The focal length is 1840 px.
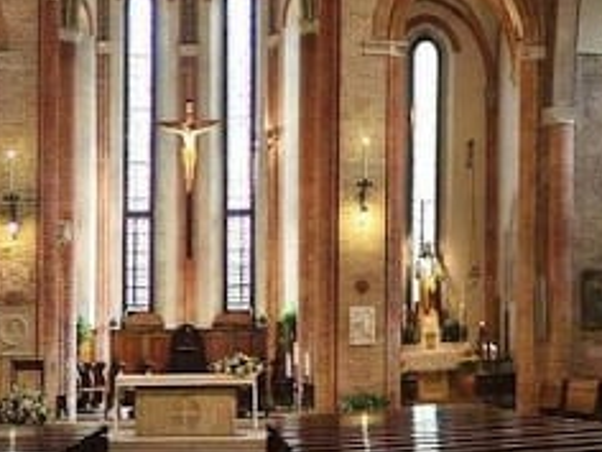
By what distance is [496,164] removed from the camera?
1545 inches

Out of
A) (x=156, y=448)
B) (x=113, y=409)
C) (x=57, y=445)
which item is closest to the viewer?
(x=57, y=445)

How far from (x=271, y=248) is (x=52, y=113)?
10.4m

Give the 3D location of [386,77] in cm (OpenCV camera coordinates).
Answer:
(147, -256, 3203)

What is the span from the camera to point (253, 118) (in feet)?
140

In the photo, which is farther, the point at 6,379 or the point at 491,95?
the point at 491,95

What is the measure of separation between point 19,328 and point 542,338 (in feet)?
29.3

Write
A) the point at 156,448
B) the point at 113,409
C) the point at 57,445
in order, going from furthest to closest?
the point at 113,409
the point at 156,448
the point at 57,445

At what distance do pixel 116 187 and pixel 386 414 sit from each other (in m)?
17.3

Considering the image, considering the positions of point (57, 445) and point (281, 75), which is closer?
point (57, 445)

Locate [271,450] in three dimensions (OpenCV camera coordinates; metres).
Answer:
(-0.39, 2.93, 24.16)

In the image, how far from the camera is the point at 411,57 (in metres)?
40.6

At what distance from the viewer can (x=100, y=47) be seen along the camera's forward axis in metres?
41.9

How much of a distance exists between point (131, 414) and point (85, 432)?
43.1ft

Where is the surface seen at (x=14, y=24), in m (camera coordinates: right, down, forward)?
(-4.93, -3.46, 31.42)

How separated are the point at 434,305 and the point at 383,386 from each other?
292 inches

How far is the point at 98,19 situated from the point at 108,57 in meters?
0.92

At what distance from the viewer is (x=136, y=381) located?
2797 cm

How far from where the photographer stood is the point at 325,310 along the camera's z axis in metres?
31.6

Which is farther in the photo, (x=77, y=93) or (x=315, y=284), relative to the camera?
(x=77, y=93)

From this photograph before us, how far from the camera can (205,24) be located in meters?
42.8

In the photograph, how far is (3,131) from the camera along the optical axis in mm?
31573

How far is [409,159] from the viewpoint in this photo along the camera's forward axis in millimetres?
40826
